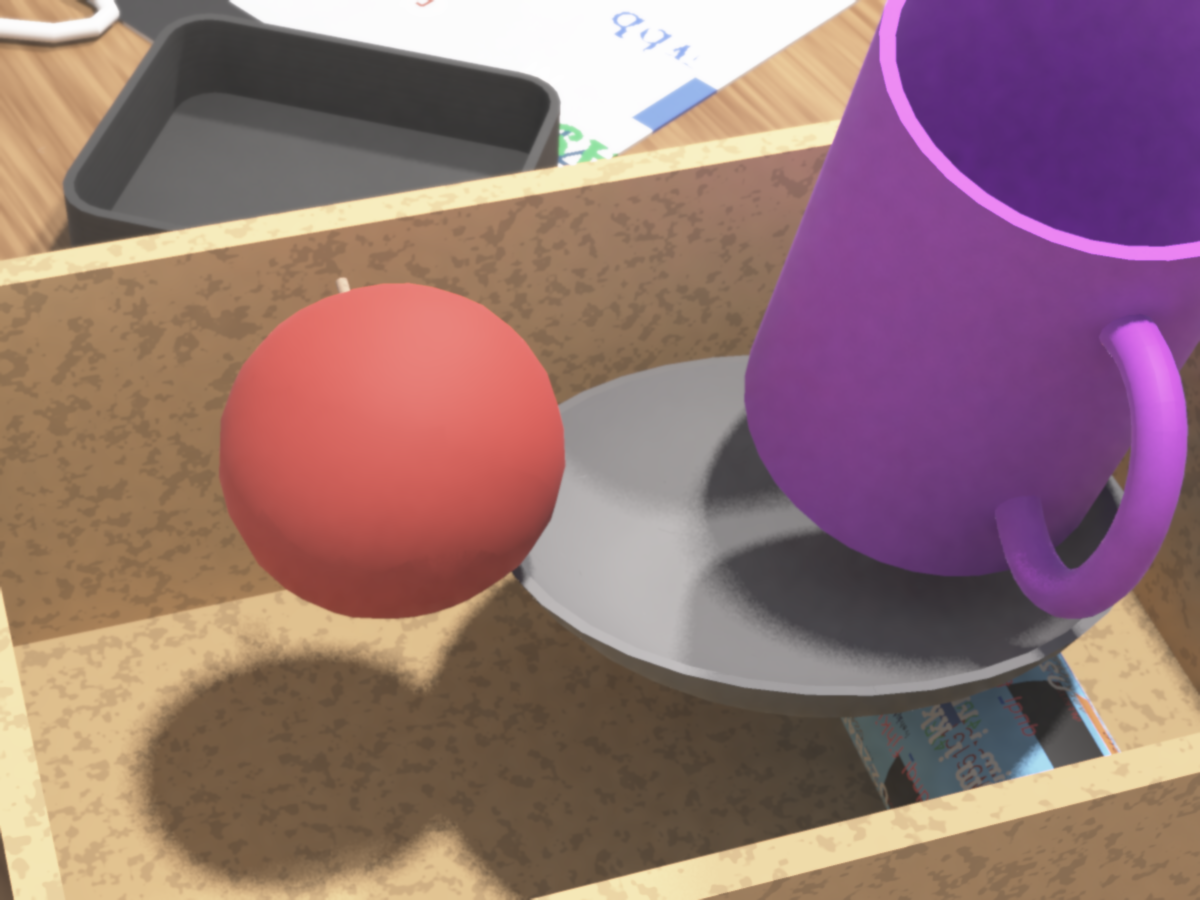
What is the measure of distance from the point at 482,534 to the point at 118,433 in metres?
0.130

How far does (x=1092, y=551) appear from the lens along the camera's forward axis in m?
0.527

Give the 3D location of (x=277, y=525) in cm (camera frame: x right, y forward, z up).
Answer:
(-6.3, 46.4, -1.5)

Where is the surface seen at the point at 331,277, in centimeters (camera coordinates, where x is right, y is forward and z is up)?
(-6.1, 54.5, 3.9)

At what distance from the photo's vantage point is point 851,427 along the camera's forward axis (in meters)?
0.490

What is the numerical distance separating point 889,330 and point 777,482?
68 mm

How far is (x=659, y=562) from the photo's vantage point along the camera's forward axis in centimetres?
55.0

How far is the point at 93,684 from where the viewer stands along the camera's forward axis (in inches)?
23.19

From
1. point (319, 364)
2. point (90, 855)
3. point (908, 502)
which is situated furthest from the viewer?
point (90, 855)

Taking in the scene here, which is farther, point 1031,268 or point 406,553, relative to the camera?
point 406,553

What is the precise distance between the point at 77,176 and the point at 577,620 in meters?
0.270

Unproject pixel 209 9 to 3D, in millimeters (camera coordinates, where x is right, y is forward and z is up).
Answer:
(-130, 795, 147)

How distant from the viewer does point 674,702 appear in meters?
0.594

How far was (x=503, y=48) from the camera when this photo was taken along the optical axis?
31.02 inches

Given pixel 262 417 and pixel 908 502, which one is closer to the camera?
pixel 262 417

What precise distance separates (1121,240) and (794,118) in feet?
0.863

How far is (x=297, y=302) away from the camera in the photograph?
54.7 cm

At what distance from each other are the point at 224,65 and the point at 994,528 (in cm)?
34.8

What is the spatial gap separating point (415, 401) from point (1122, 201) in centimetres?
16.6

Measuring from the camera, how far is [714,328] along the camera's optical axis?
598mm

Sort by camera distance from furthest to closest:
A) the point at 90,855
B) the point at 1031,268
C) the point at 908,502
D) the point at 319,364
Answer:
the point at 90,855, the point at 908,502, the point at 319,364, the point at 1031,268

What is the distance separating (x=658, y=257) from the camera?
57.4cm

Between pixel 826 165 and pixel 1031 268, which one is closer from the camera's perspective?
pixel 1031 268
